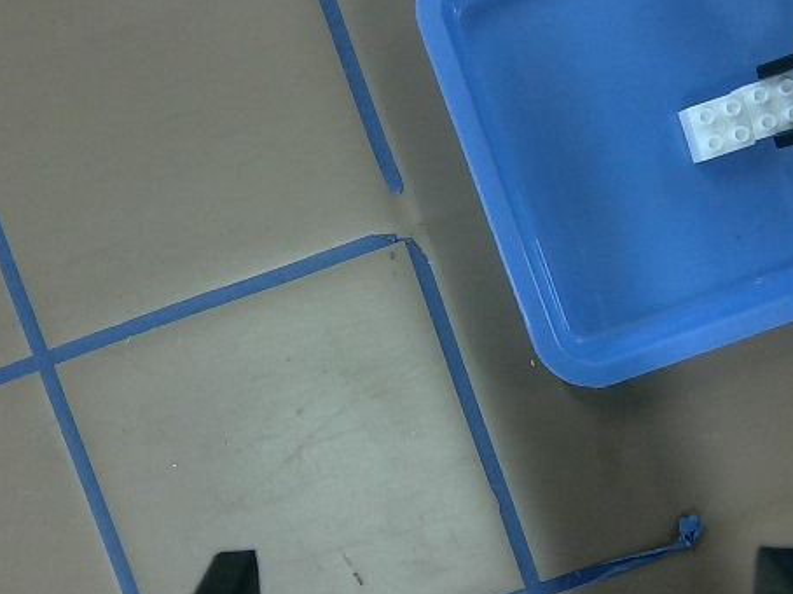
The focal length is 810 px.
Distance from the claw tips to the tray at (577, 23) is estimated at 0.389 m.
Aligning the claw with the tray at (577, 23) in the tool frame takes 0.062 m right and 0.166 m up.
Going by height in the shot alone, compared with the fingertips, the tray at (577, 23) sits higher.
